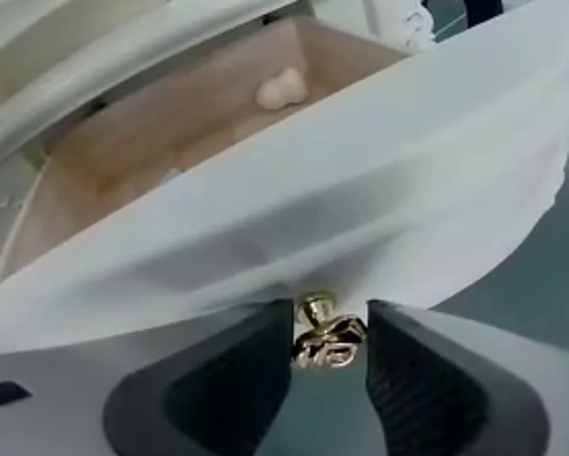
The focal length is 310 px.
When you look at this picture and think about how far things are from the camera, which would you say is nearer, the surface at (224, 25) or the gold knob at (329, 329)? It's the gold knob at (329, 329).
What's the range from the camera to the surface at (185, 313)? It's roughly 12.2 cm from the lens.
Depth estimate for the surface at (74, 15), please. Approximately 40.4 cm.
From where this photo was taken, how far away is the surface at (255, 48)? About 29.1 cm from the camera.
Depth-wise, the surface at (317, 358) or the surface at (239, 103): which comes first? It looks like the surface at (317, 358) is nearer.
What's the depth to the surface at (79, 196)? Around 31.3 cm.
